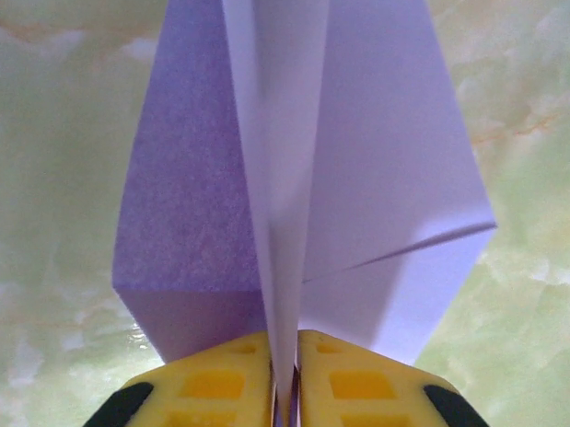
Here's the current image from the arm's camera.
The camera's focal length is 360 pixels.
Quick one: depth of the plane at pixel (375, 176)? 9 centimeters.
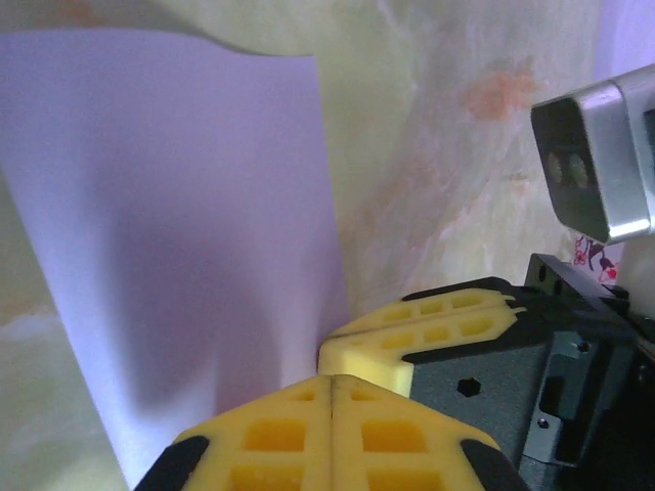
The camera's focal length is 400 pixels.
Quick one: depth of pixel (357, 115)? 14 centimeters.
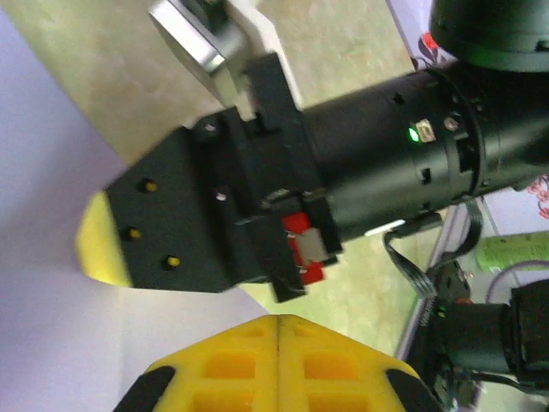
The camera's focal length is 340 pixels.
Quick one: depth of the paper at pixel (51, 326)? 13 centimeters.
